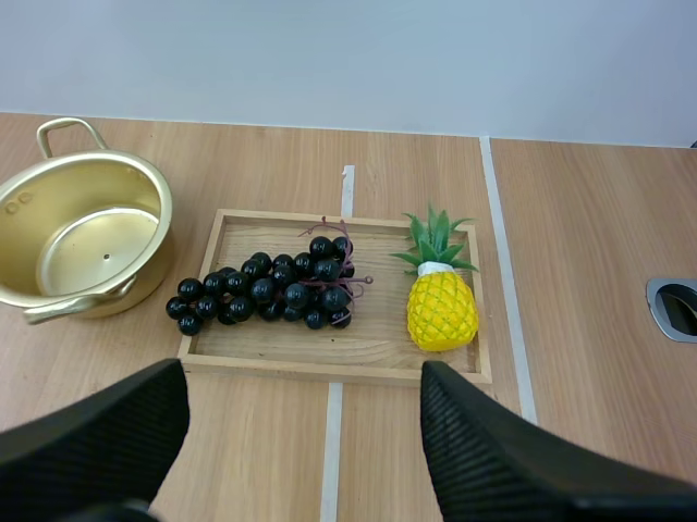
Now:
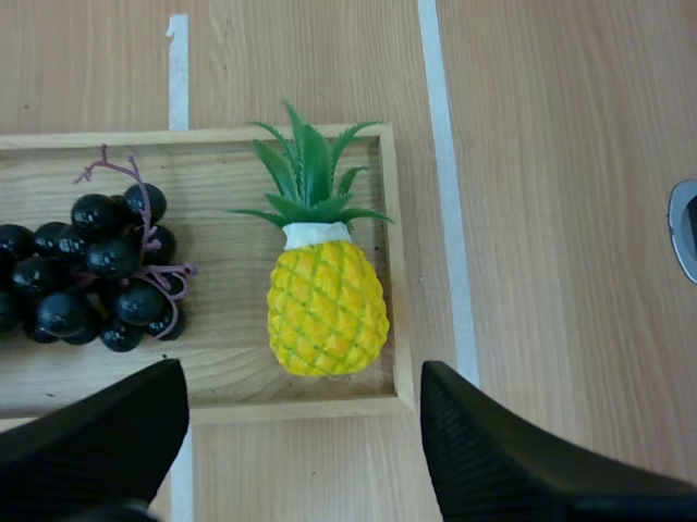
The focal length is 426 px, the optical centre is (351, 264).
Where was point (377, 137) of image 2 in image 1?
[466, 232]
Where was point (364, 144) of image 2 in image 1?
[457, 236]
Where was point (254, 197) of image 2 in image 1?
[391, 258]
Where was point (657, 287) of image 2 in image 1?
[643, 337]
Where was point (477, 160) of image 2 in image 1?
[522, 253]
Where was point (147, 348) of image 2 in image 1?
[323, 334]
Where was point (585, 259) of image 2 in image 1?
[594, 315]
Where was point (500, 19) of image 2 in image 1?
[532, 182]
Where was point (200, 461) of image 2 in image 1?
[347, 412]
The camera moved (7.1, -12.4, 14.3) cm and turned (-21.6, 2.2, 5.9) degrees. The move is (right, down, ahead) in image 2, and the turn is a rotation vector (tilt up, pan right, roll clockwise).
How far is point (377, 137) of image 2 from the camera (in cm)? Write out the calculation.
Same point in image 1: (466, 232)
Lens distortion: small
With the camera's turn undone = (466, 232) rotated by (21.6, -2.2, -5.9) degrees = (447, 46)
Disparity in y = 46 - 137 = -91 px
Pixels from centre = 46 - 264 = -218 px
Depth = (focal length * move down - pixels from centre * move ahead) / disparity = (426 * (-12.4) - (-218) * 14.3) / (-91) = (-5282.4 - (-3117.4)) / (-91) = -2165 / (-91) = 23.8 cm
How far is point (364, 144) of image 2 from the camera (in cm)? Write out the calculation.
Same point in image 1: (457, 236)
Lens distortion: small
With the camera's turn undone = (457, 236) rotated by (21.6, -2.2, -5.9) degrees = (437, 52)
Disparity in y = 52 - 144 = -92 px
Pixels from centre = 52 - 264 = -212 px
Depth = (focal length * move down - pixels from centre * move ahead) / disparity = (426 * (-12.4) - (-212) * 14.3) / (-92) = (-5282.4 - (-3031.6)) / (-92) = -2250.8 / (-92) = 24.5 cm
